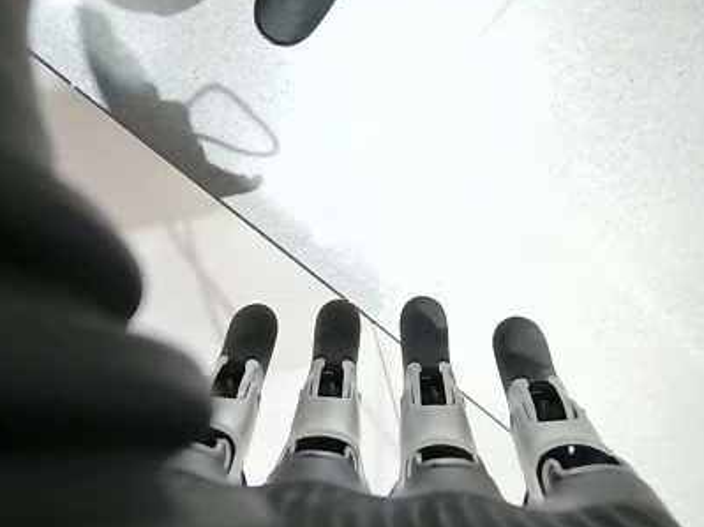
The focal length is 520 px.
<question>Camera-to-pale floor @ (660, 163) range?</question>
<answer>23.7 inches.</answer>
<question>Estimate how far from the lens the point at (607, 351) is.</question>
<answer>26.0 inches.</answer>
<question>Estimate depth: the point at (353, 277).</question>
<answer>24.1 inches.</answer>
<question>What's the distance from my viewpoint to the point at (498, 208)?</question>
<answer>23.7 inches.</answer>
